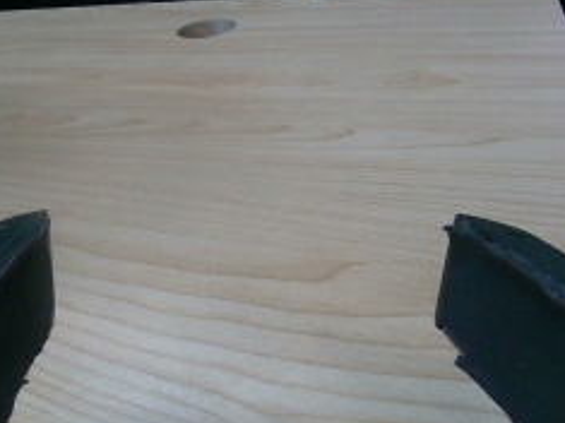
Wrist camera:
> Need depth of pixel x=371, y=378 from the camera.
approximately 155 millimeters
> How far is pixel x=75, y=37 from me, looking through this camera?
approximately 447 millimeters
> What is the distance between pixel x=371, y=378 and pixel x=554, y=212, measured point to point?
approximately 105 millimeters
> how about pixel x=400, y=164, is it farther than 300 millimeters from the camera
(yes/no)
no
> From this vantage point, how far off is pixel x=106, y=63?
approximately 382 millimeters
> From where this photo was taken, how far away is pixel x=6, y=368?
approximately 71 millimeters
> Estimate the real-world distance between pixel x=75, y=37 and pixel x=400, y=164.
approximately 340 millimeters
